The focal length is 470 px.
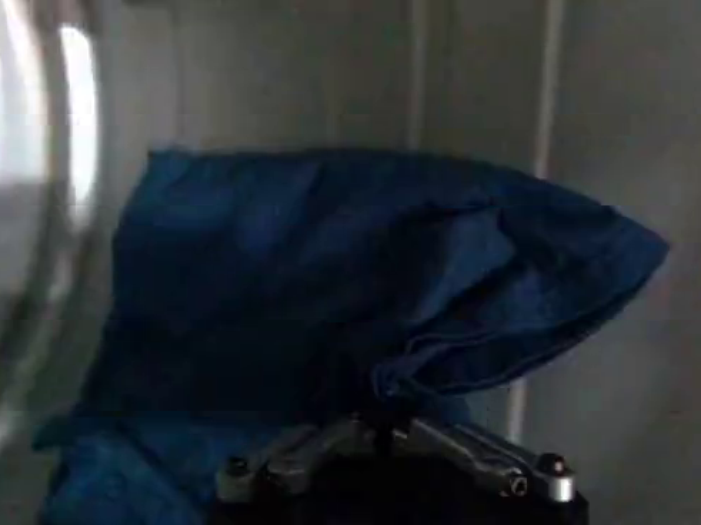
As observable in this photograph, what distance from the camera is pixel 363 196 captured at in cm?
21.2

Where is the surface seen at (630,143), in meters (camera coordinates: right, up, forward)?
(0.142, 0.060, 0.238)

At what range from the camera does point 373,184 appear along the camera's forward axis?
213 mm

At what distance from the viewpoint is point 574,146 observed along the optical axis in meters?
0.24

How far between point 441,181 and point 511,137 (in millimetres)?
56

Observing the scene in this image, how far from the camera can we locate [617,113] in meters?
0.23

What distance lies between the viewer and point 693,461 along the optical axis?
24.8 cm

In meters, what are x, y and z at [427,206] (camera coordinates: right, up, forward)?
(0.034, 0.025, 0.210)

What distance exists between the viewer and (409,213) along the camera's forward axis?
0.21 meters

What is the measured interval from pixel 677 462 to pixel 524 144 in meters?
0.19

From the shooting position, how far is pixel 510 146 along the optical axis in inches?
9.40

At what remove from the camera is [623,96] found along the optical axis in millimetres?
232

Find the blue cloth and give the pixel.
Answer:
[364,287]
